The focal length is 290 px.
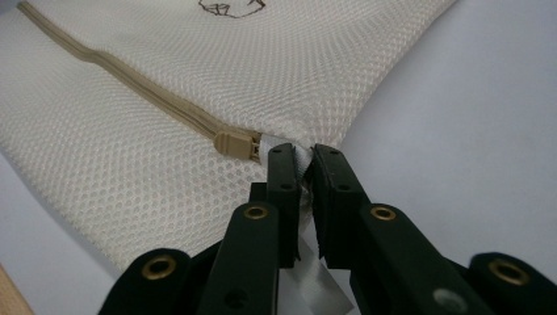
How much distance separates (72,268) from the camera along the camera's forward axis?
122 millimetres

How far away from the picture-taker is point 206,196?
0.118 m

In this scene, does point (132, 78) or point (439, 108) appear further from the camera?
point (132, 78)

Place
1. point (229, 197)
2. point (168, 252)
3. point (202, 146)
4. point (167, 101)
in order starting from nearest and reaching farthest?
1. point (168, 252)
2. point (229, 197)
3. point (202, 146)
4. point (167, 101)

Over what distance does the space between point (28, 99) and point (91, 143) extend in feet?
0.228

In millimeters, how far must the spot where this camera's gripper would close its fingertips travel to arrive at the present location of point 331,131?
25

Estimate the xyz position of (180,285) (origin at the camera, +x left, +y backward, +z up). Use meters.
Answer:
(0.018, -0.053, -0.024)

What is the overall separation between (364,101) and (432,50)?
7.3 centimetres

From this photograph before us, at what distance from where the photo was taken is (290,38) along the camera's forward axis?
18.5cm

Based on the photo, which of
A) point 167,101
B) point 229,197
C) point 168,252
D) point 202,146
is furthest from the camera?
point 167,101

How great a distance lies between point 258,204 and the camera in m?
0.074

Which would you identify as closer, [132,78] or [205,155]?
[205,155]

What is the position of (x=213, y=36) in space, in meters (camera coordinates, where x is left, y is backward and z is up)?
(0.044, -0.193, 0.082)

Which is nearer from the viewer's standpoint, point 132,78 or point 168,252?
point 168,252

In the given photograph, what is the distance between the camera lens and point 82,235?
0.114 meters

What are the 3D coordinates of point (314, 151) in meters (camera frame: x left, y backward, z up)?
(-0.013, -0.102, 0.002)

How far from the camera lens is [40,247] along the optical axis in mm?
127

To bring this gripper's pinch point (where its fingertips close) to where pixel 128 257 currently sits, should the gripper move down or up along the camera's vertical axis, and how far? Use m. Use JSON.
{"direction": "down", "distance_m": 0.029}

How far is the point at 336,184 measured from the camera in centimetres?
7.6

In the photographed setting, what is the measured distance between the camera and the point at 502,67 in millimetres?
166

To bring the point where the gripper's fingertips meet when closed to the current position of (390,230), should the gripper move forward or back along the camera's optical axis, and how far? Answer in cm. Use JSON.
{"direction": "back", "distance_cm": 4.9}

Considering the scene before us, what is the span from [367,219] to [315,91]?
92 millimetres

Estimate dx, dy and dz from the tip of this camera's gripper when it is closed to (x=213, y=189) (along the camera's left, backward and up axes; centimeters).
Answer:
(3.6, -0.7, -0.7)

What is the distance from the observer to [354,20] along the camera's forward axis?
18.7 centimetres

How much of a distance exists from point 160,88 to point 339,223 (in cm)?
13.9

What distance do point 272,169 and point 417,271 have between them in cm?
5.0

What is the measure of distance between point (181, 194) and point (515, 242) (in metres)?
0.137
